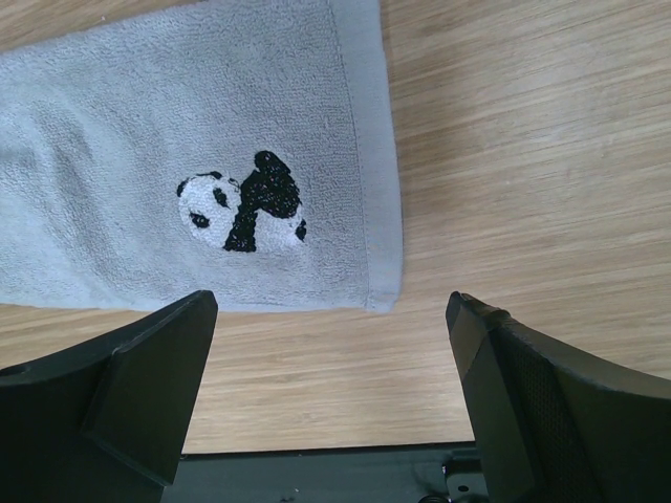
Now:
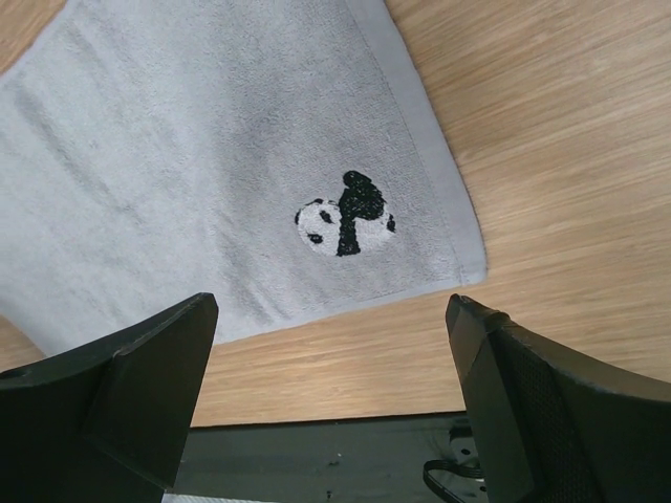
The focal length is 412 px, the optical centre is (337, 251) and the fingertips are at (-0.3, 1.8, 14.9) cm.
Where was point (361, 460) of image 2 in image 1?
[324, 495]
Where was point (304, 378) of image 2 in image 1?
[266, 402]
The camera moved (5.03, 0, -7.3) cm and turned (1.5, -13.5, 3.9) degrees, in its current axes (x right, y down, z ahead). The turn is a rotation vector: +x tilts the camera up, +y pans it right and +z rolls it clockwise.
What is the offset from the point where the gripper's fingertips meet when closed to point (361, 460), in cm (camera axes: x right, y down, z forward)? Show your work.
Same point in image 1: (324, 495)
Lens distortion: small
Corrected for the turn = (324, 495) rotated by (-1.5, 13.5, -3.9) degrees = (441, 513)
Parallax in x = 441 - 361 = 80 px
Pixels from centre = 441 - 337 = 104 px
Depth = (focal length · move right - pixels from centre · move ahead) / parallax = (412 · 5.03 - 104 · (-7.3)) / 80 = (2072.36 - (-759.2)) / 80 = 2831.56 / 80 = 35.4 cm
Right of the camera ≈ 2.1 cm
Down from the camera ≈ 18.2 cm
From the fingertips = (right, down, depth) - fingertips = (2.1, 18.2, 35.4) - (-0.3, 1.8, 14.9) = (2.4, 16.4, 20.5) cm
Between the fingers? no
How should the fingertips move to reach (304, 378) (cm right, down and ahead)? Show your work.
Same point in image 1: (266, 402)
Lens distortion: small
Corrected for the turn = (266, 402) rotated by (-1.5, 13.5, -3.9) degrees = (374, 414)
Parallax in x = 374 - 304 = 70 px
Pixels from centre = 374 - 337 = 37 px
Depth = (focal length · move right - pixels from centre · move ahead) / parallax = (412 · 5.03 - 37 · (-7.3)) / 70 = (2072.36 - (-270.1)) / 70 = 2342.46 / 70 = 33.5 cm
Right of the camera = (x - centre x) · depth / focal length = (304 - 337) · 33.5 / 412 = -2.7 cm
Down from the camera = (y - centre y) · depth / focal length = (378 - 251) · 33.5 / 412 = 10.3 cm
From the fingertips = (right, down, depth) - fingertips = (-2.7, 10.3, 33.5) - (-0.3, 1.8, 14.9) = (-2.4, 8.5, 18.6) cm
Between the fingers? no
